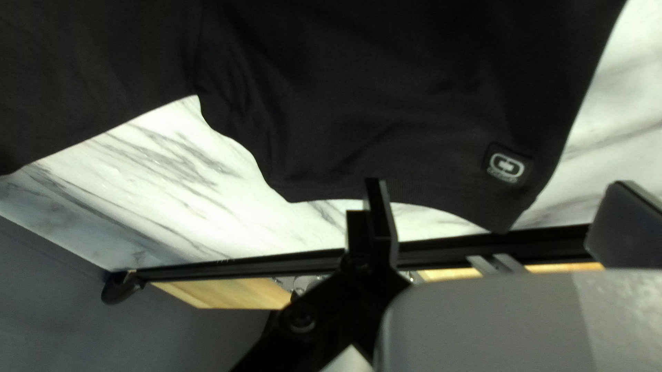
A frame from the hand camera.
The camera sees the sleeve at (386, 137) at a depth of 19.9 cm.
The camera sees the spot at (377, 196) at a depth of 12.6 cm.
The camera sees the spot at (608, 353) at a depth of 6.1 cm.
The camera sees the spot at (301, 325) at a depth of 8.9 cm.
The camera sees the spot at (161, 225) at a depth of 38.3 cm.
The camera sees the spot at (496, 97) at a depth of 16.4 cm.
